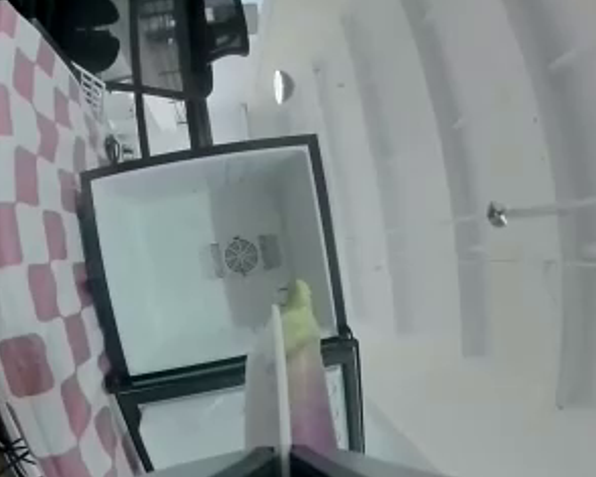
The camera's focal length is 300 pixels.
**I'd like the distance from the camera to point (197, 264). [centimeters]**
75.5 centimeters or so.

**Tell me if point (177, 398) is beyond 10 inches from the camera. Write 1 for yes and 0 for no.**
1

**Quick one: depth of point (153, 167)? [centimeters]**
Close to 55.3 centimeters.

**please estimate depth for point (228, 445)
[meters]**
Somewhere near 0.478 meters.

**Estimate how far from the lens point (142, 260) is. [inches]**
I'd estimate 28.3 inches.

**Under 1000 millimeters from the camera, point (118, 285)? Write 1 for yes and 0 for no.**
1

